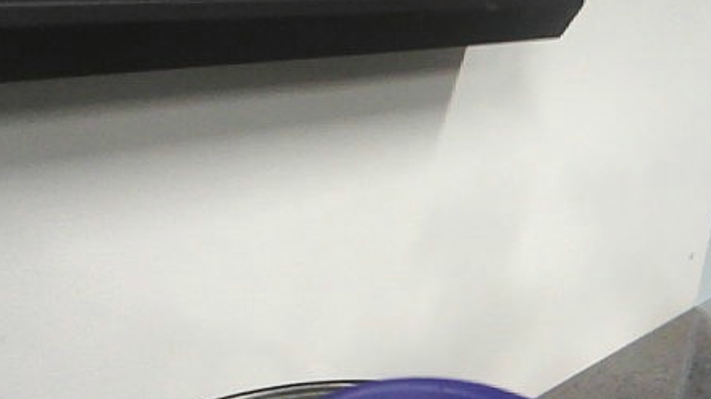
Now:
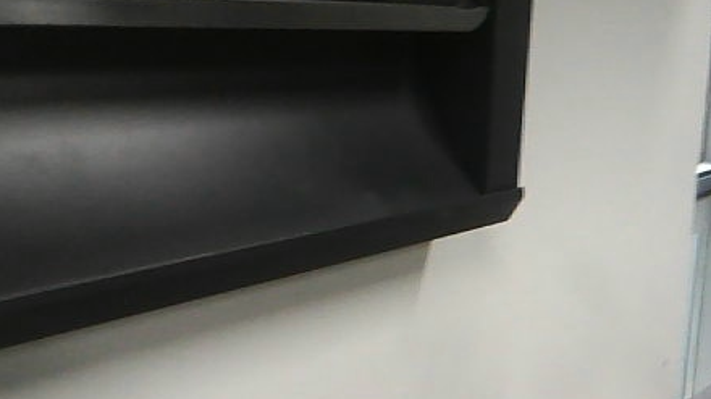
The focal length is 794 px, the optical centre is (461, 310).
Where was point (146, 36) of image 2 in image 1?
out of view
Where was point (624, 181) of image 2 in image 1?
[680, 31]
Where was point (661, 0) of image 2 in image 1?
out of view
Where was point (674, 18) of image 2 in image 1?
out of view
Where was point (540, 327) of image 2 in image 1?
[570, 193]
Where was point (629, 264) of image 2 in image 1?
[672, 133]
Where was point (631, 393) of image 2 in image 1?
[653, 283]
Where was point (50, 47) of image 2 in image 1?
out of view
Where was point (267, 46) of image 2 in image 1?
out of view
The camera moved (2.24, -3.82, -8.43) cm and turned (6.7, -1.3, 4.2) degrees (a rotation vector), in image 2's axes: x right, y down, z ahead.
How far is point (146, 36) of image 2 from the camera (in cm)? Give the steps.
In image 1: out of view, so can't triangulate
Estimated depth ≈ 34.7 cm
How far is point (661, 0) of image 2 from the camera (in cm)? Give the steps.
In image 1: out of view, so can't triangulate
Estimated depth ≈ 69.0 cm
